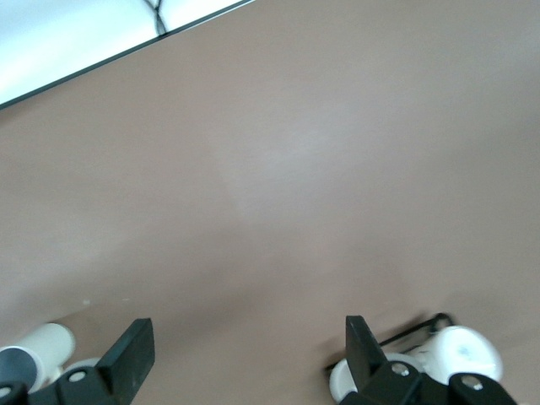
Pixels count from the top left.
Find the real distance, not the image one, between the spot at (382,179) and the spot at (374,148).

about 6cm

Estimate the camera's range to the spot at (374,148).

about 59cm

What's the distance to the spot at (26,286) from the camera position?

about 58cm

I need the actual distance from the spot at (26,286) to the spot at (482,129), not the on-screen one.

about 87cm

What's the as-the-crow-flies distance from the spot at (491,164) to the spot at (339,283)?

about 36cm

